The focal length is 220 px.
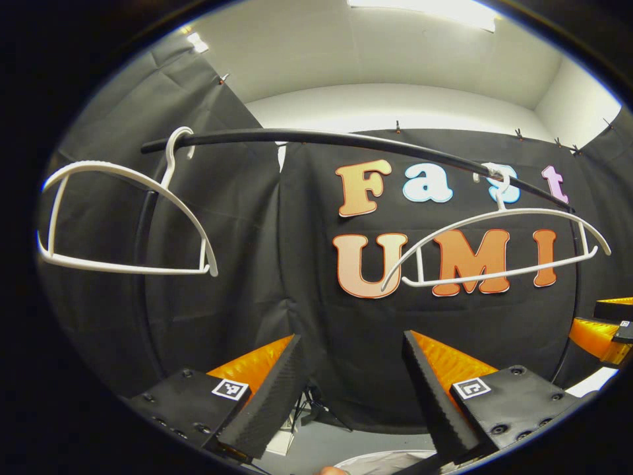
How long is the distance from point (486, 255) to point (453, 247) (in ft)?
0.524

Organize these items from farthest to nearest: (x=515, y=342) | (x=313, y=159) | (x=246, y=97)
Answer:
(x=246, y=97), (x=313, y=159), (x=515, y=342)

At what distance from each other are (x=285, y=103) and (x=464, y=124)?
1918 mm

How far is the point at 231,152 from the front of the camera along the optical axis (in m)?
0.787

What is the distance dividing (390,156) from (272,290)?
0.970 meters

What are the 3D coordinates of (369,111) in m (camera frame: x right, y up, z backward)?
(0.450, 1.391, -1.666)

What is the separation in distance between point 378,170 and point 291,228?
0.552 meters

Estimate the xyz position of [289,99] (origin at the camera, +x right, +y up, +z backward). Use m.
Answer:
(-0.407, 1.798, -1.962)

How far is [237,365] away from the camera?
9.5cm

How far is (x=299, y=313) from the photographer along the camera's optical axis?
99.3cm

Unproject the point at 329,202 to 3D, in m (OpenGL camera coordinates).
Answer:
(0.061, 0.200, -1.042)

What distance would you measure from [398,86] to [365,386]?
294.7 cm

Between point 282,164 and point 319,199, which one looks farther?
point 282,164

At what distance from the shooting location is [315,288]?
1.022 m

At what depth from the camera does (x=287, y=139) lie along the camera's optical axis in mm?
216

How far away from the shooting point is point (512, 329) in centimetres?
54.4

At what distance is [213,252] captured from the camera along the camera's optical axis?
0.694 metres

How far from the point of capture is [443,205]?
0.819 m

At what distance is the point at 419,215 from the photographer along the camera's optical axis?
0.851 m

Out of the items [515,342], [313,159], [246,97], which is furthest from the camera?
[246,97]

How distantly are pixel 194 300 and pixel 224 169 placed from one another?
0.557 meters

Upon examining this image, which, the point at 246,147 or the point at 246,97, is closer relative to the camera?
the point at 246,147

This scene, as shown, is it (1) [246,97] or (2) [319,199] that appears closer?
(2) [319,199]
